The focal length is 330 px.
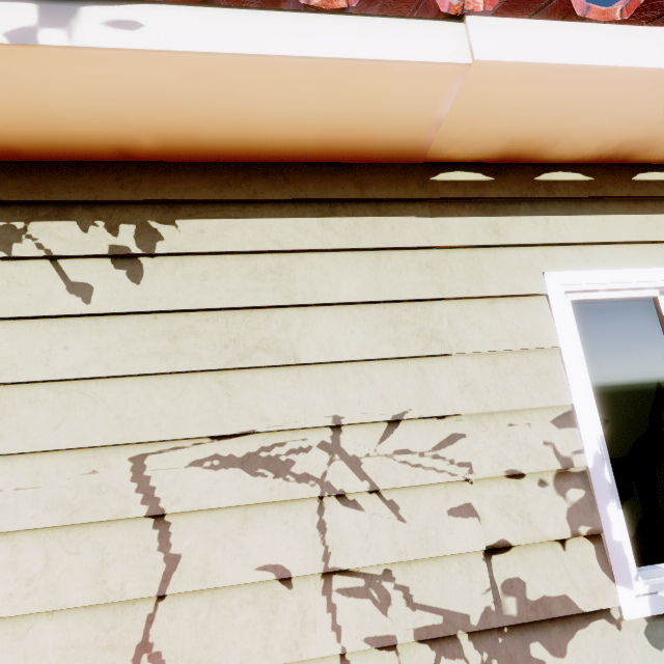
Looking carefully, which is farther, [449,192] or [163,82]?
[449,192]

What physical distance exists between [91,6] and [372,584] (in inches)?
84.7

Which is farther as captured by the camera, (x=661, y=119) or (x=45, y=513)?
(x=661, y=119)

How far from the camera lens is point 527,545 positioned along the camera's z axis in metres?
1.29

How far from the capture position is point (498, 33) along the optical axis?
119 cm

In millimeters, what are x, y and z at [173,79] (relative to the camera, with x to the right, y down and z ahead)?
(-542, -865, 1137)

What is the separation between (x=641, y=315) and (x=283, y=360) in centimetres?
174

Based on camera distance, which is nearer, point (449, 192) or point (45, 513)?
point (45, 513)

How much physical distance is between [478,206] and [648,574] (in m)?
1.69

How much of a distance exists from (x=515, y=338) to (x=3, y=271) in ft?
6.98

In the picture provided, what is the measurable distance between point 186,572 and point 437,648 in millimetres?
923

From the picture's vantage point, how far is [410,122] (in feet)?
4.58

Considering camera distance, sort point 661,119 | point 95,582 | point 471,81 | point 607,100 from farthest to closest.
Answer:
point 661,119 → point 607,100 → point 471,81 → point 95,582

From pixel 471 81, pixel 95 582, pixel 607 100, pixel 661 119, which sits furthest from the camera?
pixel 661 119

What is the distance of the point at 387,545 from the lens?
1.22 m

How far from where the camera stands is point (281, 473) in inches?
49.0

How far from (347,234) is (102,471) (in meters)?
1.33

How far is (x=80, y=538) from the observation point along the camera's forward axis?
1139 mm

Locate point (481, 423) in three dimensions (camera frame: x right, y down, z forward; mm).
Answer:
(620, 380, 1373)

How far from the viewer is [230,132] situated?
1.37 metres

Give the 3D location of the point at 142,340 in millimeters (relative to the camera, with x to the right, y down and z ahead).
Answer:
(-744, 35, 1304)

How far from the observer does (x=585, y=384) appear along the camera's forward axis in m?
1.46

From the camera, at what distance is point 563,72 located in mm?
1226
